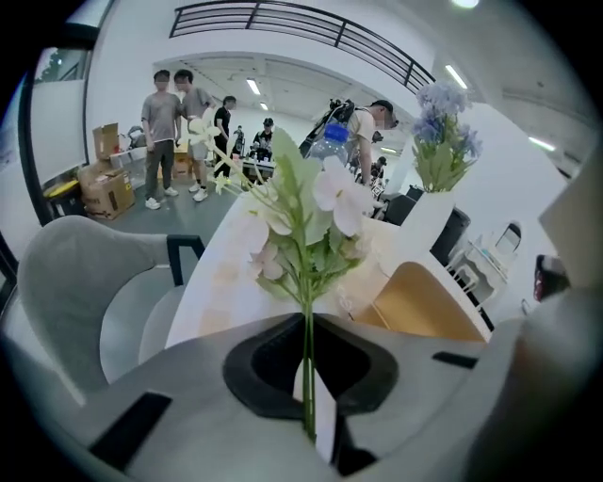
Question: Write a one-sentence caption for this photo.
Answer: A gripper holds a stem of pale pink artificial-looking flowers above a table in a bright white room with several people in the background.

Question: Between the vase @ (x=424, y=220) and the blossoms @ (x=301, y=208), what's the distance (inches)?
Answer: 9.2 in.

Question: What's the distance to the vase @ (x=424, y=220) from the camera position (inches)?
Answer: 7.9 in.

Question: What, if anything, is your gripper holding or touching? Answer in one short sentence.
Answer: It is holding the green stem of a pale pink flower with leaves.

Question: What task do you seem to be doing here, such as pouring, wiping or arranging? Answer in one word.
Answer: Arranging

